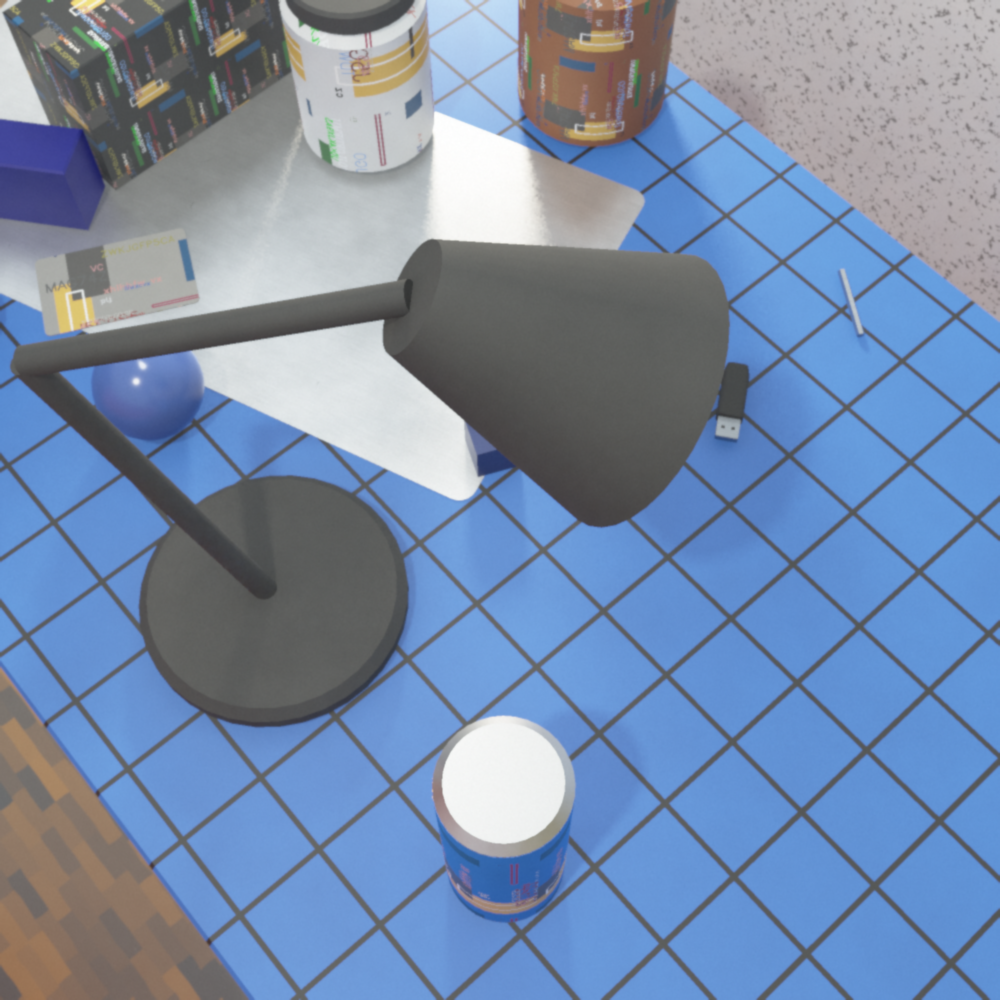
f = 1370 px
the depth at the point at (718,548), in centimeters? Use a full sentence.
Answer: Seen from the camera, the point at (718,548) lies at a depth of 69.4 centimetres.
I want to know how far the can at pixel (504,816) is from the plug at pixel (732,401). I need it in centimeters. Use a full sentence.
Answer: Measured in 3D, the distance from the can at pixel (504,816) to the plug at pixel (732,401) is 30.5 centimetres.
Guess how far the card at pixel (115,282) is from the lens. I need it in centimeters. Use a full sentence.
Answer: From the lens, the card at pixel (115,282) is about 77.2 centimetres away.
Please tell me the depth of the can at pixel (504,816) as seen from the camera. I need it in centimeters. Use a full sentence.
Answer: From the lens, the can at pixel (504,816) is about 49.7 centimetres away.
